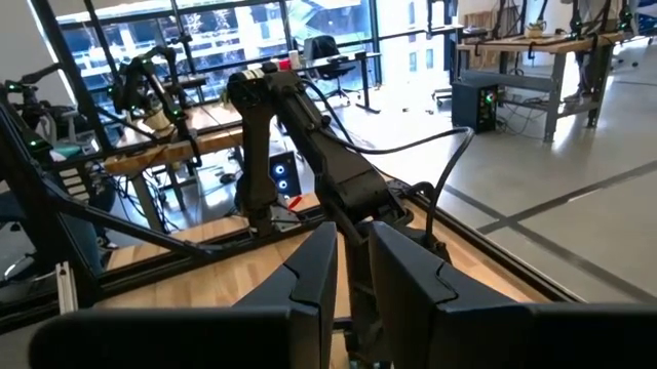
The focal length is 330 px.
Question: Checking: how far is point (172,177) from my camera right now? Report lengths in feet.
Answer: approx. 9.0 ft

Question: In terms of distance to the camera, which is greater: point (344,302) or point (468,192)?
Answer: point (468,192)

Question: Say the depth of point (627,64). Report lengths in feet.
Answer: approx. 16.4 ft

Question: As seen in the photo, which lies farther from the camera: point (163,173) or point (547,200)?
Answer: point (163,173)

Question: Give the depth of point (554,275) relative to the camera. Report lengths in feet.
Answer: approx. 5.3 ft

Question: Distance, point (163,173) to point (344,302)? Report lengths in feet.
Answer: approx. 8.9 ft

